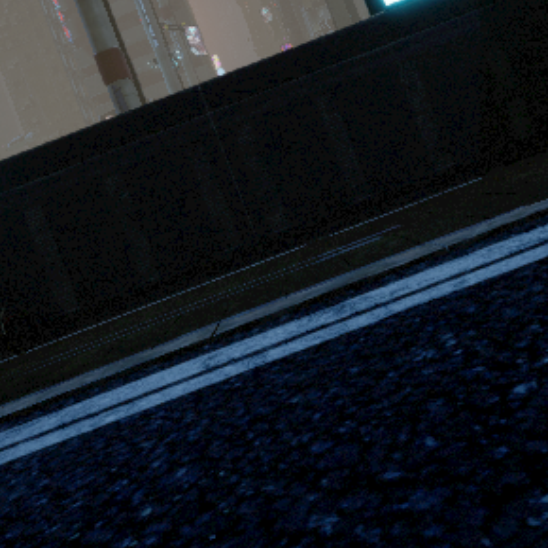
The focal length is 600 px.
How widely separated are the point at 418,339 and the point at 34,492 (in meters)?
1.20

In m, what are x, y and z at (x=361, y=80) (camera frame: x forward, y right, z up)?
(6.08, 0.92, 2.04)

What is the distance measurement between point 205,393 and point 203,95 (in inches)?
187

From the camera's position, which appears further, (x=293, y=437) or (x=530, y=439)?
(x=293, y=437)

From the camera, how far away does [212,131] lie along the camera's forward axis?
6.18 meters

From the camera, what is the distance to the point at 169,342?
3.39 metres

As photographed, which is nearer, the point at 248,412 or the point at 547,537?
the point at 547,537

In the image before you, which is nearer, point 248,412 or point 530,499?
point 530,499

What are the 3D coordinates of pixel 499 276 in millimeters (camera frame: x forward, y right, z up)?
(2167, 805, 3)

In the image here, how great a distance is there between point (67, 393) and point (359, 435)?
7.18 feet

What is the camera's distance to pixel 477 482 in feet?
3.36

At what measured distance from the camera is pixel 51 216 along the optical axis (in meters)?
6.33

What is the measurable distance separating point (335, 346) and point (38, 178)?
5111 millimetres

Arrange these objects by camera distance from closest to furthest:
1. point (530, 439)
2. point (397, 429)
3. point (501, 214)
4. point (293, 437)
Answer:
point (530, 439) < point (397, 429) < point (293, 437) < point (501, 214)

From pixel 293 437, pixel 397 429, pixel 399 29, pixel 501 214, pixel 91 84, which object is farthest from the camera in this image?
pixel 91 84

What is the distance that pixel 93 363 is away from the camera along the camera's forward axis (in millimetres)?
3861

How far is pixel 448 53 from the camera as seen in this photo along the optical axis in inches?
237

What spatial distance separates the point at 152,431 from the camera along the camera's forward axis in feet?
6.52

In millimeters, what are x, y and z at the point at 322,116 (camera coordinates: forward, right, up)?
(6136, 507, 1671)

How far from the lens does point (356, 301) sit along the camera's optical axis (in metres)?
2.69

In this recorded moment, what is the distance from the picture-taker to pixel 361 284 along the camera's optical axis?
10.0ft

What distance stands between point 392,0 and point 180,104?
251cm

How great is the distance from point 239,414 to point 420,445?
2.35ft
